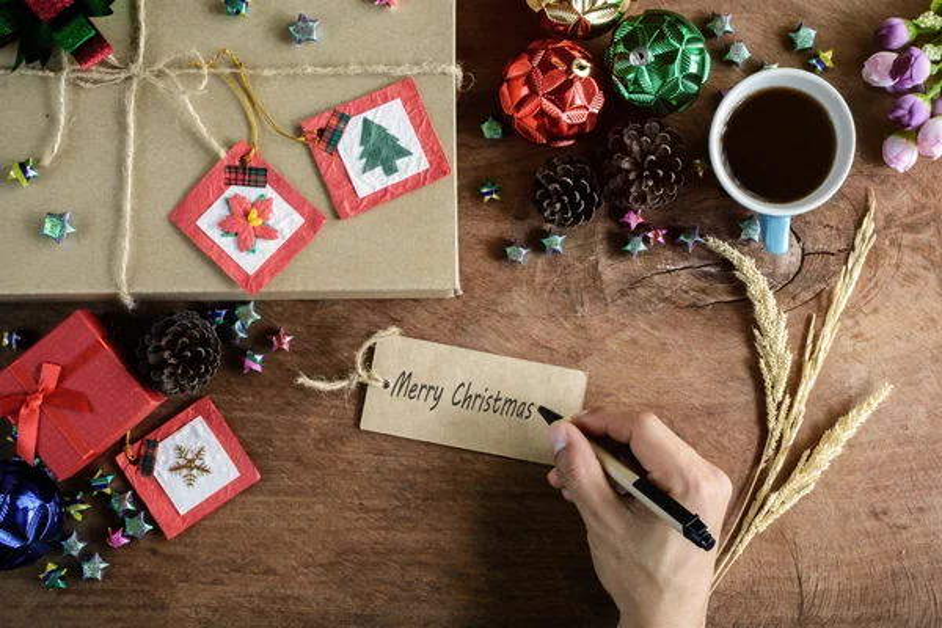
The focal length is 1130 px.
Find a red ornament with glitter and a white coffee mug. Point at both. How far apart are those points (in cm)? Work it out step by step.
Red ornament with glitter: at (551, 93), depth ~ 66.8 cm
White coffee mug: at (831, 182), depth ~ 67.9 cm
Gap across the image ~ 17.6 cm
Depth gap = 67.9 - 66.8 = 1.1 cm
Distance = sqrt(gap across the image**2 + depth gap**2) = sqrt(17.6**2 + 1.1**2) = 17.6 cm
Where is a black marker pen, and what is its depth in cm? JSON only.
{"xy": [647, 493], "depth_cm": 63.4}
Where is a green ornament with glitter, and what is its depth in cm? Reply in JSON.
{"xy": [658, 62], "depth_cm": 67.0}
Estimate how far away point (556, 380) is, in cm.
72.5
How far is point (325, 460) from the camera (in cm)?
72.8
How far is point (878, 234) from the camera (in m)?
0.731
